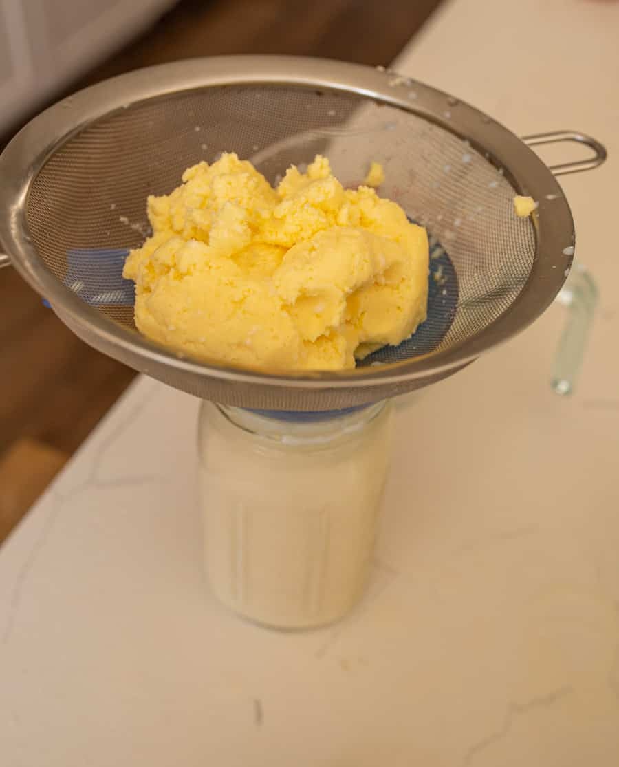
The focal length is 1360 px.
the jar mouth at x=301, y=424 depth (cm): 57.9
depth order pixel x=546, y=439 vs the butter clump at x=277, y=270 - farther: pixel x=546, y=439
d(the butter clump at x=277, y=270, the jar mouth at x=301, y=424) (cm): 6.9
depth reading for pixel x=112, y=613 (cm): 65.6
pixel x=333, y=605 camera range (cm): 65.4
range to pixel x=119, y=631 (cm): 64.9
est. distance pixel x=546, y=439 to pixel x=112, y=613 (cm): 25.0
